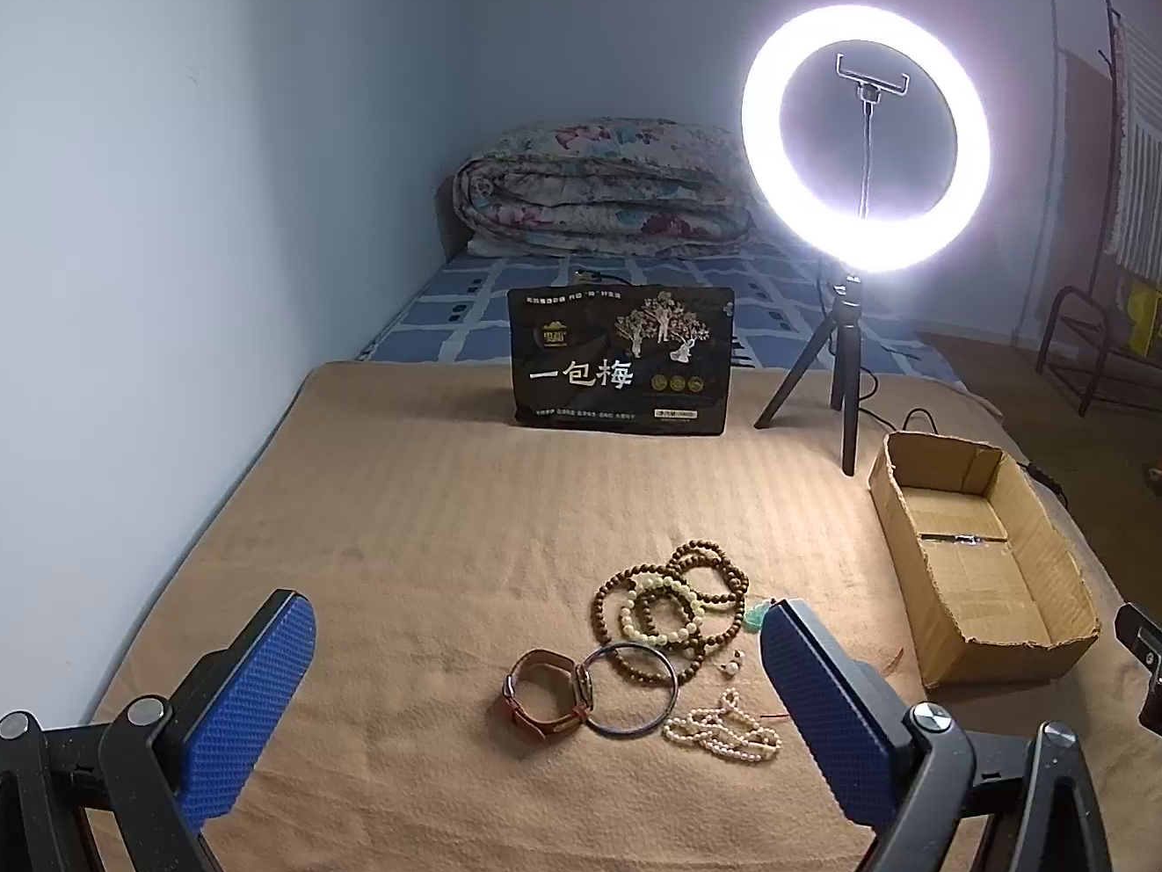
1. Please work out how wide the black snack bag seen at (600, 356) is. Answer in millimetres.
Best guess: 157 millimetres.
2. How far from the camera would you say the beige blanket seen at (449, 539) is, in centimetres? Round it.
Approximately 46 centimetres.
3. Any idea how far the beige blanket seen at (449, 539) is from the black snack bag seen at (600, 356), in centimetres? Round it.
25 centimetres
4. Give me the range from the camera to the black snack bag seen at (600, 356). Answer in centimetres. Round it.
Roughly 57 centimetres.
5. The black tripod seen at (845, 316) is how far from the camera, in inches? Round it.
Looks like 19 inches.
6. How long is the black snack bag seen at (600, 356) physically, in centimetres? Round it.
My estimate is 24 centimetres.
